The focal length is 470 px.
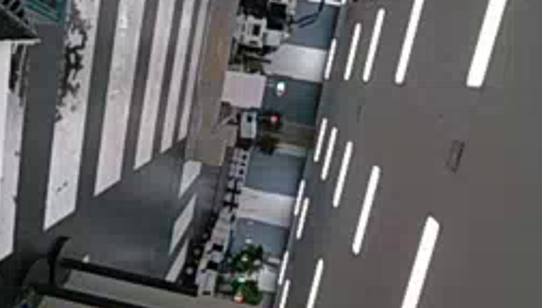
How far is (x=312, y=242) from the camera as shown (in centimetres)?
1037.1

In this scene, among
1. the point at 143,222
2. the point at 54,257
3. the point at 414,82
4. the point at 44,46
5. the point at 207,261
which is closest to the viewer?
the point at 44,46

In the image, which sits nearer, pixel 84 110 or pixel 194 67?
pixel 84 110

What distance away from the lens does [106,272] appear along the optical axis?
2.739m

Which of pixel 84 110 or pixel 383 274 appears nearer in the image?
pixel 84 110

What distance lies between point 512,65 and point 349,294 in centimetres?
395.2

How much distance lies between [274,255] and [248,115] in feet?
14.798

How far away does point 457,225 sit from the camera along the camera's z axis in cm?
385.4

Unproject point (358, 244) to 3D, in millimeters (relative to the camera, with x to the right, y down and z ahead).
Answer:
(1175, 1255, 6672)

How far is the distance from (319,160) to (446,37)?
7.529 meters

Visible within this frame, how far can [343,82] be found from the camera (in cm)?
1140.2

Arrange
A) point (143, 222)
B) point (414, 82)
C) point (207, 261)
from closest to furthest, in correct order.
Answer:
point (143, 222) → point (414, 82) → point (207, 261)

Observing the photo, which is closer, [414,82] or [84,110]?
[84,110]

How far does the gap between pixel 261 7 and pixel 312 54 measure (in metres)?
5.537

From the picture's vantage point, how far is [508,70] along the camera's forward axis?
142.17 inches

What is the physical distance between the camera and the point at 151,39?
3.846 m

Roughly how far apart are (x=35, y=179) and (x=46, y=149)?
0.171 m

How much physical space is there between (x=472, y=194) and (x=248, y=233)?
1149.7 cm

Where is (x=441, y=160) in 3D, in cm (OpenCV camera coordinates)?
(151.6, 6.1, 446.7)

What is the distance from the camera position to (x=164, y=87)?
15.004 feet

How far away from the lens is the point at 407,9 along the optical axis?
688.1 centimetres

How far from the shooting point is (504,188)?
330.2 centimetres

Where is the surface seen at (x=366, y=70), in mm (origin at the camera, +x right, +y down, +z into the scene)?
(1689, -1520, 8819)
